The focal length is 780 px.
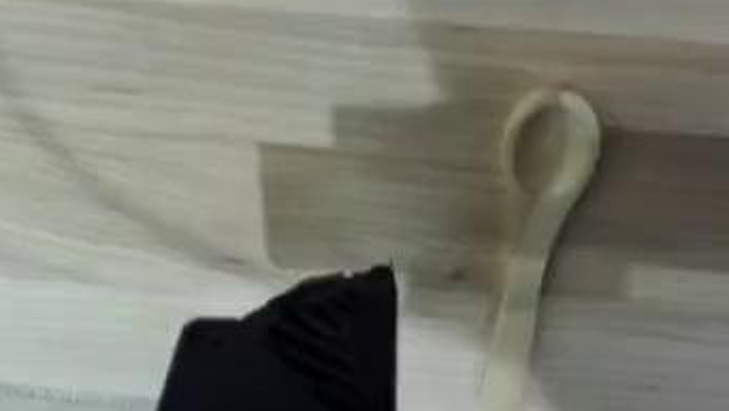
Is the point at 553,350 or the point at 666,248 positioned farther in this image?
the point at 553,350

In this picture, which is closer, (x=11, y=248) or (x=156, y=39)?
(x=156, y=39)

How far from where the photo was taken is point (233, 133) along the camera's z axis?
8.57 inches

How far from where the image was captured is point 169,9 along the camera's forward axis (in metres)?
0.203

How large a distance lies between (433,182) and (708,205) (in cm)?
7.6

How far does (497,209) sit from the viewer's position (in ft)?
0.717

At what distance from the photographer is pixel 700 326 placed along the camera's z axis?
0.227 meters

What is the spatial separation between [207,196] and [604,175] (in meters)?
0.113

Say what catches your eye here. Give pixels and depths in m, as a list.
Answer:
- little wooden spoon [533, 224]: 0.216 m

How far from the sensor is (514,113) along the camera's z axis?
0.666 feet

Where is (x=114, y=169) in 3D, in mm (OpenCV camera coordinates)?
(-72, -10, 228)

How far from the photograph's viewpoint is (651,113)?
199mm

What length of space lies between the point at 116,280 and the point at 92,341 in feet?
0.093

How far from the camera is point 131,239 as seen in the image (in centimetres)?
24.0

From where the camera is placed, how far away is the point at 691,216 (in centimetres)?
21.1

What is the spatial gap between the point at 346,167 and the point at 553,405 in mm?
106

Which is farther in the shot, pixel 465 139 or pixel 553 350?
pixel 553 350

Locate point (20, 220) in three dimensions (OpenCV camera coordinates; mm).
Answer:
(-105, 5, 242)
